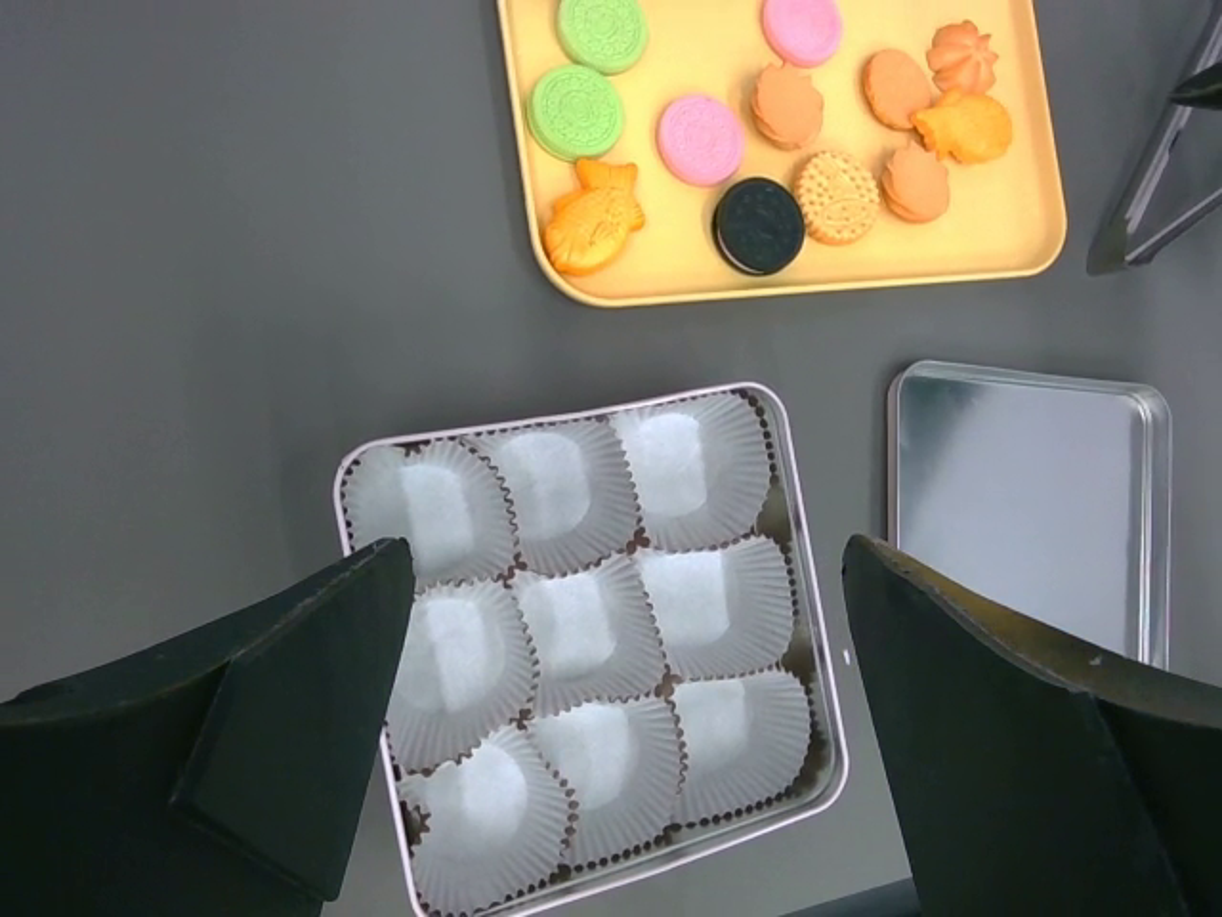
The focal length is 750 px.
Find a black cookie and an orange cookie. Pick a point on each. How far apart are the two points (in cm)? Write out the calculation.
Black cookie: pixel (757, 218), depth ≈ 35.8 cm
Orange cookie: pixel (892, 77), depth ≈ 39.2 cm
Offset in the image plane ≈ 11.7 cm
Depth offset = 39.2 − 35.8 = 3.4 cm
Distance = √(offset in the image plane² + depth offset²) = √(11.7² + 3.4²) = 12.2 cm
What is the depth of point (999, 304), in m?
0.41
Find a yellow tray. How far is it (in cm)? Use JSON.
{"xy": [1003, 228], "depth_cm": 41.4}
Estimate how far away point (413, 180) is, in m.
0.33
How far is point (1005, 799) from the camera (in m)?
0.08
